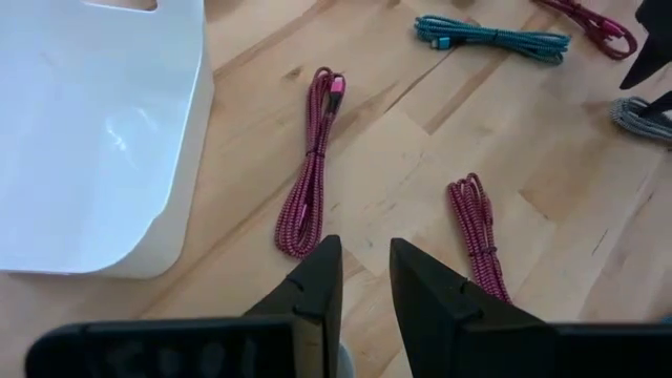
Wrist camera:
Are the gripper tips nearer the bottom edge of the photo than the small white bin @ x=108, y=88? Yes.
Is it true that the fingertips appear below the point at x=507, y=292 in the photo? No.
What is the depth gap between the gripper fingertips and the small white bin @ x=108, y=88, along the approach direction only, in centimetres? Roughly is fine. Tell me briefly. The small white bin: 19 cm.
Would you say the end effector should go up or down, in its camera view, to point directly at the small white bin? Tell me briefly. I'd say up.
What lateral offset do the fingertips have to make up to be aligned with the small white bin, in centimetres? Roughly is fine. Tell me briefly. That's 20 cm left.
